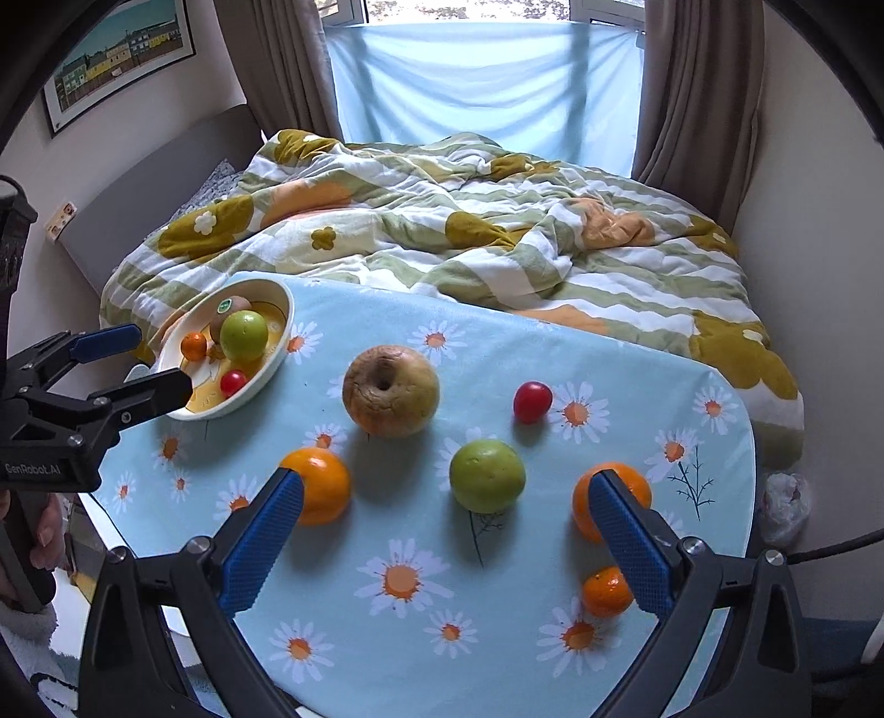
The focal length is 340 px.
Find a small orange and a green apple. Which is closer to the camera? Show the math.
Small orange: at (607, 593), depth ~ 16.4 cm
Green apple: at (486, 475), depth ~ 20.5 cm
Comparison: 16.4 < 20.5
Closer: small orange
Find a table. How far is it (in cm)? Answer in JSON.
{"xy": [387, 635], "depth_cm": 18.5}
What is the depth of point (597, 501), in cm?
10.3
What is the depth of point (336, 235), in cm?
72.8
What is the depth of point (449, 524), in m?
0.231
